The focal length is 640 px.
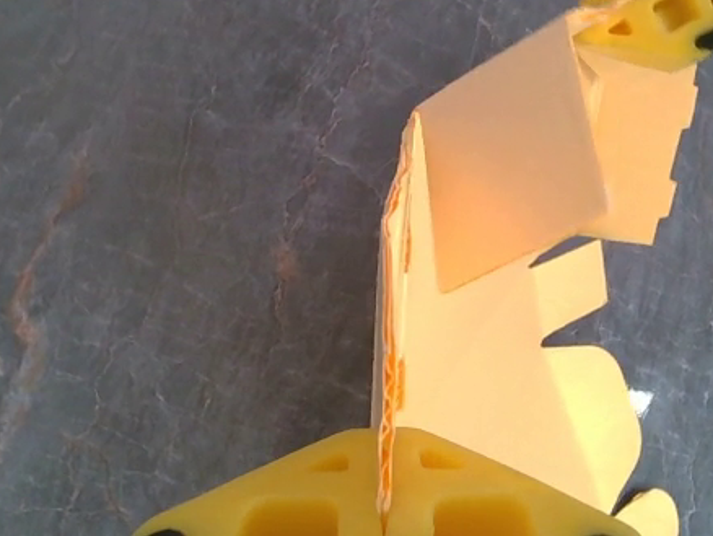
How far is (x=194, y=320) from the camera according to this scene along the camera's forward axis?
0.29 m

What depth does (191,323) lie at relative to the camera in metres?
0.29

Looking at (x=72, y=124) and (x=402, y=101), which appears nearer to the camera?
(x=72, y=124)

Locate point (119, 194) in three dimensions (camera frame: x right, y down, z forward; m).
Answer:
(-0.108, -0.034, 0.293)

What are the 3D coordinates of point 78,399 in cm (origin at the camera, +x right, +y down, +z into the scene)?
(-11.4, 5.4, 27.1)

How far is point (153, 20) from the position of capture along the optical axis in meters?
0.32

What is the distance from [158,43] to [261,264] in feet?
0.40

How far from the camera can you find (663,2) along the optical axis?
0.17 m

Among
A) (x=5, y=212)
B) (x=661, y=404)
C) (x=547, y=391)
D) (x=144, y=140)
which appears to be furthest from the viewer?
(x=661, y=404)

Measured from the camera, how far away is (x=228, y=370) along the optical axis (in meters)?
0.29

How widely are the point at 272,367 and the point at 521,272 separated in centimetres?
13.4

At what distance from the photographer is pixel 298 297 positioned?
1.009 feet

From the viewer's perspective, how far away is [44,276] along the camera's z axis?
277mm

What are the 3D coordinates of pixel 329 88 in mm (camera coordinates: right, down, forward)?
(-14, -96, 337)

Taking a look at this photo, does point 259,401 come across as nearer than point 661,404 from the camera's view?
Yes

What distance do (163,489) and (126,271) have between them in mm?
94

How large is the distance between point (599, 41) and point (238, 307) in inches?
7.50

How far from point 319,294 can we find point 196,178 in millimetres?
81

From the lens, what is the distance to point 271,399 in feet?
0.96

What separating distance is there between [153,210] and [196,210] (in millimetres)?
19

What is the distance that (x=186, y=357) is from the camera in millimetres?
287

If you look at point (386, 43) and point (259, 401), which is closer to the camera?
point (259, 401)

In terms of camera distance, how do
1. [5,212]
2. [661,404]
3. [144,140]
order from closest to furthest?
1. [5,212]
2. [144,140]
3. [661,404]
